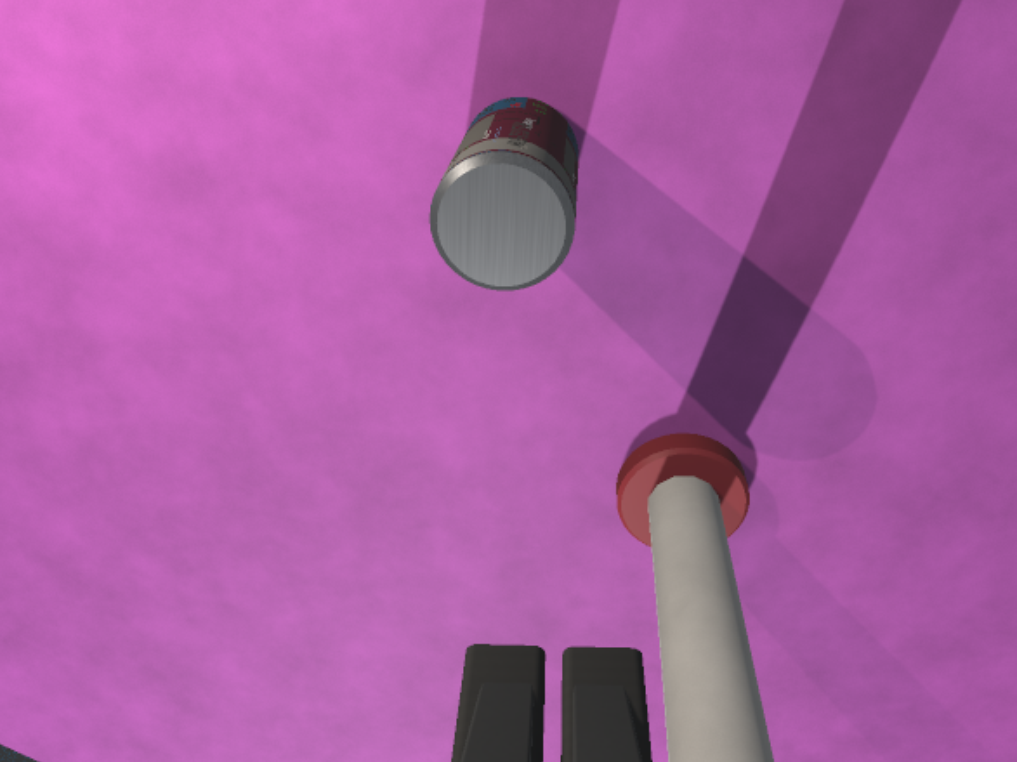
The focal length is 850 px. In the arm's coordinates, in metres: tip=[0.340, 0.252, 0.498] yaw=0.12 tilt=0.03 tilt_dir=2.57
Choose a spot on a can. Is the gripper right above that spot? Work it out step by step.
Can: pixel (509, 197)
Going straight down, the gripper lands at: (583, 77)
Gap right in the image: about -0.031 m
Gap up in the image: about -0.029 m
Image right, in the arm's axes = (cos(yaw), sin(yaw)) = (cos(0.12), sin(0.12)) = (0.993, 0.120)
Image up, in the arm's axes = (-sin(yaw), cos(yaw)) = (-0.120, 0.993)
Move = gap right * image right + gap up * image up = -0.031 * (0.993, 0.120) + (-0.029) * (-0.120, 0.993) = (-0.027, -0.033) m
Target = tip + move = (0.340, 0.252) + (-0.027, -0.033) = (0.313, 0.219) m
Distance to move = sqrt((-0.027)^2 + (-0.033)^2) = 0.043 m
Lined up (within 0.02 m)? 0.043 >= 0.02, so no
